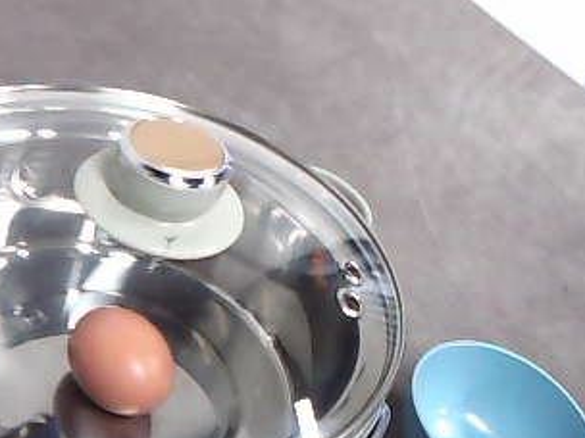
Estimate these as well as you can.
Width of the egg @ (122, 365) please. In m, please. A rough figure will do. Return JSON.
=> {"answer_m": 0.06}
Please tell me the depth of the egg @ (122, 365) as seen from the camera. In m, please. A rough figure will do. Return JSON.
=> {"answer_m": 0.41}
